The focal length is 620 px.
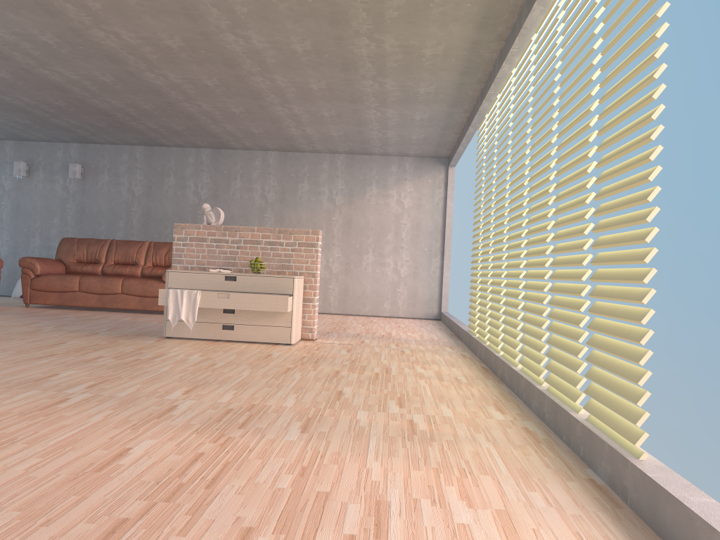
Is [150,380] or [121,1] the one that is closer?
[150,380]

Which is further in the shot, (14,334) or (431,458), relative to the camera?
(14,334)

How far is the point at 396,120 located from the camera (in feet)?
24.0

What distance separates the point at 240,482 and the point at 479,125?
18.2 feet

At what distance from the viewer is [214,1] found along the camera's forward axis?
4.24 meters

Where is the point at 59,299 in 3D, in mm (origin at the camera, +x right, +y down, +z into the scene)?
(-3860, 384, 8008)

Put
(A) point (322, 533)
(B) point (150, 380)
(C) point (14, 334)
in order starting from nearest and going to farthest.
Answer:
(A) point (322, 533) < (B) point (150, 380) < (C) point (14, 334)

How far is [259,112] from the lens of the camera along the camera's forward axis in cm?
726

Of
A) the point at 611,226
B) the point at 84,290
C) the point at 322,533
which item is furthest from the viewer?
the point at 84,290

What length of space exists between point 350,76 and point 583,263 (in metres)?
3.75

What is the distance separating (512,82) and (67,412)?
3584 millimetres

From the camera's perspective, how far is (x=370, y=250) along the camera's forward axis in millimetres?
9549

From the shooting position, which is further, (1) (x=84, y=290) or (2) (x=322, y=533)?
(1) (x=84, y=290)

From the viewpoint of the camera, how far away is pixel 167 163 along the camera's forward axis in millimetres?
9719

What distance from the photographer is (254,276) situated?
549cm

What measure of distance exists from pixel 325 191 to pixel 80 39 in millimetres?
4854

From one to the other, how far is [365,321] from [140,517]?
6924 millimetres

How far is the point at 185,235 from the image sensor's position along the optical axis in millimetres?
5986

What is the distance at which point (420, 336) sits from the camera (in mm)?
6890

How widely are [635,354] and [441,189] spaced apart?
7632mm

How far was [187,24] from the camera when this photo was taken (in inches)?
185

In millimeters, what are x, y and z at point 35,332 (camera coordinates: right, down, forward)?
(-2876, 551, 5526)

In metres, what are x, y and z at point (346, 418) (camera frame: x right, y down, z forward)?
(-0.06, 0.69, 2.90)
